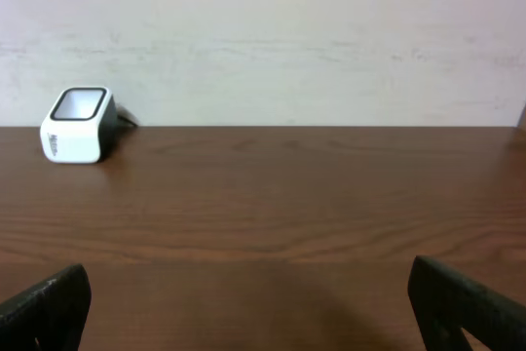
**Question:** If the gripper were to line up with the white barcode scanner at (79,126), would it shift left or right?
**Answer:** From the hand's current position, the white barcode scanner at (79,126) is to the left.

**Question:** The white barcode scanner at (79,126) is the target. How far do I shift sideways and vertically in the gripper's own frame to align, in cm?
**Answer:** The in-plane displacement from the gripper axis to the white barcode scanner at (79,126) amounts to 24.0 cm left and 5.6 cm down.

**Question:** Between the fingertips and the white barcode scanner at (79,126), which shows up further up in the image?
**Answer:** The white barcode scanner at (79,126) is further up in the image.

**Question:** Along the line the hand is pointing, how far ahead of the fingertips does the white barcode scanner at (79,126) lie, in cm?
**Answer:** Moving straight along its axis, the tool tip reaches the level of the white barcode scanner at (79,126) after 37.4 cm.

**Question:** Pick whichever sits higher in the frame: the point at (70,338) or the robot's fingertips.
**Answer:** In the frame, the robot's fingertips appear higher than the point at (70,338).

